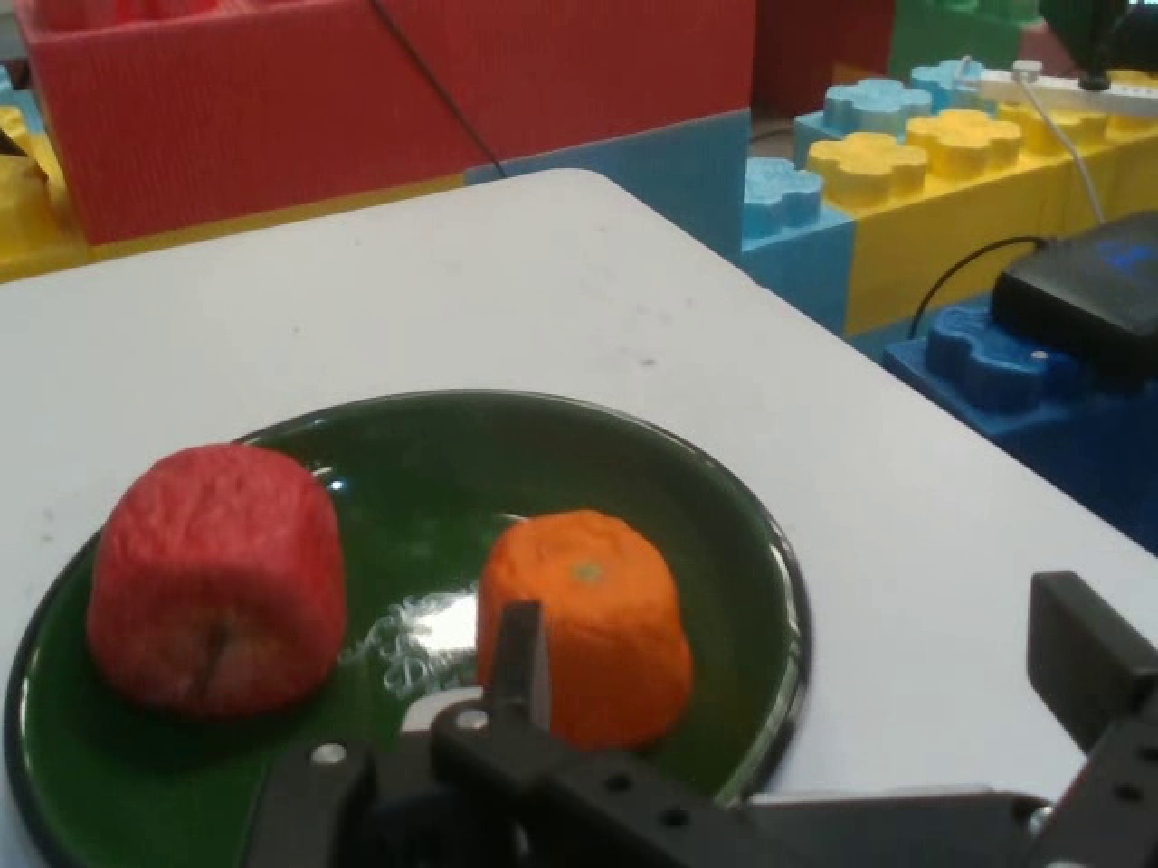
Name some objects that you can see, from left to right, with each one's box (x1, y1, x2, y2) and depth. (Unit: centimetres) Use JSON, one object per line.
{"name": "yellow building block", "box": [0, 107, 87, 282], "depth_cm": 85.6}
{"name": "green plate", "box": [5, 392, 809, 868], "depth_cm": 40.0}
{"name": "red building block", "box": [18, 0, 755, 244], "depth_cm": 80.9}
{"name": "red toy apple", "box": [87, 445, 346, 716], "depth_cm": 29.5}
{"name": "yellow building block", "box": [92, 174, 465, 260], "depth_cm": 88.0}
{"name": "blue building block", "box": [465, 110, 751, 262], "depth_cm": 105.4}
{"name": "orange toy fruit", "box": [478, 510, 693, 749], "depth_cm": 29.2}
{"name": "blue building block", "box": [740, 159, 854, 335], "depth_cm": 117.3}
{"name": "red building block", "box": [753, 0, 896, 116], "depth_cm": 239.7}
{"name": "blue building block", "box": [794, 78, 932, 168], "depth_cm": 138.8}
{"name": "yellow building block", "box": [809, 108, 1058, 335], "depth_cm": 127.8}
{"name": "blue building block", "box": [885, 304, 1158, 553], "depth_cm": 88.8}
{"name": "blue building block", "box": [910, 60, 995, 114], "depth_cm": 146.1}
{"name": "white power strip", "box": [961, 61, 1158, 119], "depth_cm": 136.3}

